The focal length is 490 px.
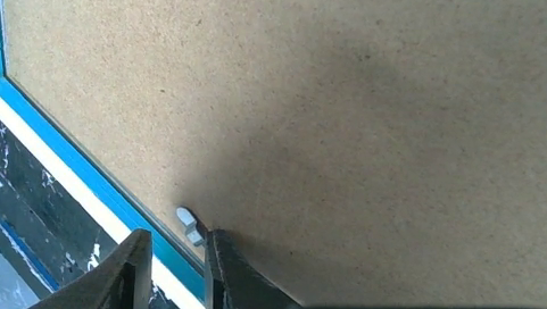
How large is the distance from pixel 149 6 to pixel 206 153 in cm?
4.1

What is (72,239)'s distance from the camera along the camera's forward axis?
255 millimetres

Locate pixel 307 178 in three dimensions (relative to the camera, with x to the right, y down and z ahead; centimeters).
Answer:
(0.7, 0.6, 11.7)

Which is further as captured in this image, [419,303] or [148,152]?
[148,152]

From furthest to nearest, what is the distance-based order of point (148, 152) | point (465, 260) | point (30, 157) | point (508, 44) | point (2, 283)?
point (2, 283)
point (30, 157)
point (148, 152)
point (465, 260)
point (508, 44)

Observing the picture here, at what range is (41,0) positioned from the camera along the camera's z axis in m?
0.15

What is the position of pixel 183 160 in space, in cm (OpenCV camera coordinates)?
(-2.7, 0.2, 14.2)

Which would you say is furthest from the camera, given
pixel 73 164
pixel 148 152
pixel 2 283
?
pixel 2 283

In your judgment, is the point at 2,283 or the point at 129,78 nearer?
the point at 129,78

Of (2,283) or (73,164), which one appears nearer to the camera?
(73,164)

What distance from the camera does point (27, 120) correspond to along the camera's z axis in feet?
0.58

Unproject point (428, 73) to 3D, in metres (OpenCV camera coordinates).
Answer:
(0.026, -0.014, 0.089)

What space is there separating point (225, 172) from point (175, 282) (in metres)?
0.06

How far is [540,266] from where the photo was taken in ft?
0.31

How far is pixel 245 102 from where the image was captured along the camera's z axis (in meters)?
0.12

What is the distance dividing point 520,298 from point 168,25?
9.5cm

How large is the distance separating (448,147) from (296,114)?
32 mm

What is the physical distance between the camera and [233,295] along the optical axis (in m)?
0.09

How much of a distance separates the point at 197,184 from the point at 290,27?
0.201 feet

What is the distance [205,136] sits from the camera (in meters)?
0.13

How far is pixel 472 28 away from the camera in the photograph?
0.268ft

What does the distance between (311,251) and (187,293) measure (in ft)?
0.19

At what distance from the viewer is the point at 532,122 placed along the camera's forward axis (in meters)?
0.08
